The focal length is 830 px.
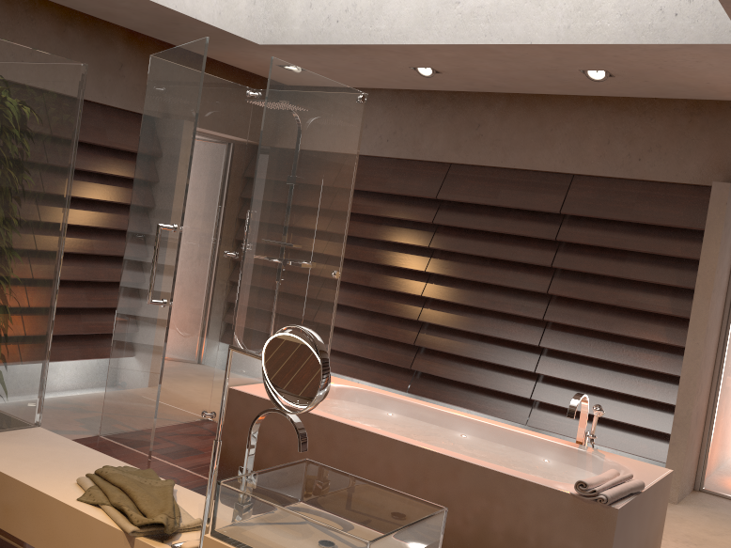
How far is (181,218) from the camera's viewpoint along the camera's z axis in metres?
3.97

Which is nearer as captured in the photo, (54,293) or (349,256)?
(54,293)

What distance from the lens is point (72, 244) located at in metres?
5.65

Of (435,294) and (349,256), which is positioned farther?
(349,256)

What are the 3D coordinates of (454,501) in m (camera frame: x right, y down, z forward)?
(0.38, 0.97, 3.58)

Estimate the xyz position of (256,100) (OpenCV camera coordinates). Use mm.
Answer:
(-641, -1027, 4887)

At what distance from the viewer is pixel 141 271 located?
174 inches

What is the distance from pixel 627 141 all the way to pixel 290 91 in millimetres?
2556

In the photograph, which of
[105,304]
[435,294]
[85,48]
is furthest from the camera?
[435,294]

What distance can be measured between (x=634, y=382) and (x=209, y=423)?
282 cm

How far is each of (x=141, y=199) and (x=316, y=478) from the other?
2.82m

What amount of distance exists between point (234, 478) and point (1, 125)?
51.9 inches

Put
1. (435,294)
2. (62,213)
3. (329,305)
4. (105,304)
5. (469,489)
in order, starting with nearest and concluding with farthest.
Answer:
(62,213) → (469,489) → (329,305) → (105,304) → (435,294)

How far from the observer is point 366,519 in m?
2.03

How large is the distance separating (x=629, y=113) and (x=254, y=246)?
291 cm

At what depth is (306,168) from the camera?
15.0 feet

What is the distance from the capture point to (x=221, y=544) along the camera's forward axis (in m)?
1.83

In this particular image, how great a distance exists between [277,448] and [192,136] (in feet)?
5.16

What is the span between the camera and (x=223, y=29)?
16.8 feet

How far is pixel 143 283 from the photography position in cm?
436

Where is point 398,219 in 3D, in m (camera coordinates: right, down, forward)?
(0.27, -0.44, 6.67)

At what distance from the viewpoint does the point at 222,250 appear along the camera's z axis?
5395mm

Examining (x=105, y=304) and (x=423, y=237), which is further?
(x=423, y=237)
